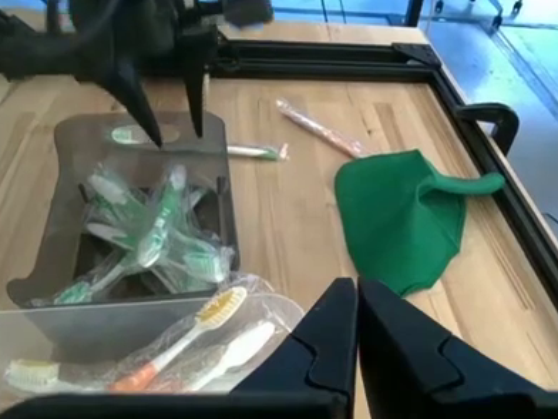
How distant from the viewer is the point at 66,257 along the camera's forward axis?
1.260ft

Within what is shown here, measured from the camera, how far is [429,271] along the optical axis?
39.7cm

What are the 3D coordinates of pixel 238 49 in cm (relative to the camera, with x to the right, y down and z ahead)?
(-5.5, -22.2, 64.7)

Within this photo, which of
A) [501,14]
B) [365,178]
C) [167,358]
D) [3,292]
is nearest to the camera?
[167,358]

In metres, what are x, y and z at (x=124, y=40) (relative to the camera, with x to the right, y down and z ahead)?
(-0.094, -0.104, 0.292)

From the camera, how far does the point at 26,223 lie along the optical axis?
1.399 ft

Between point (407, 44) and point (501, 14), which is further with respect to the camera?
point (501, 14)

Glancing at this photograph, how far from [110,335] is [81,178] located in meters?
0.176

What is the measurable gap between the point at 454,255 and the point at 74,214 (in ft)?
1.124

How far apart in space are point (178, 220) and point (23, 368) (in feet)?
0.471

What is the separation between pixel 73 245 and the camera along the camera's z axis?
1.284ft

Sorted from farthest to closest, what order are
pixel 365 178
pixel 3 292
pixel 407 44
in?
1. pixel 407 44
2. pixel 365 178
3. pixel 3 292

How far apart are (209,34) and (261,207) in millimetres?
175

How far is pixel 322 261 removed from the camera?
16.22 inches

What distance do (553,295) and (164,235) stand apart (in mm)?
335

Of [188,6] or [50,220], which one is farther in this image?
[50,220]

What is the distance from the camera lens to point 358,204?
44.5 cm

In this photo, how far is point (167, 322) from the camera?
28.1 centimetres

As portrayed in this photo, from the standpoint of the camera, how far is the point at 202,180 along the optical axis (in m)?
0.453

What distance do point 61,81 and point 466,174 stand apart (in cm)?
49.9

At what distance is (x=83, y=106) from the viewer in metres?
0.555

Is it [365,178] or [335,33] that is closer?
[365,178]

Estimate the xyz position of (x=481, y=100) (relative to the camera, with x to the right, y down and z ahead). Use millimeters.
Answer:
(1087, -583, 2387)
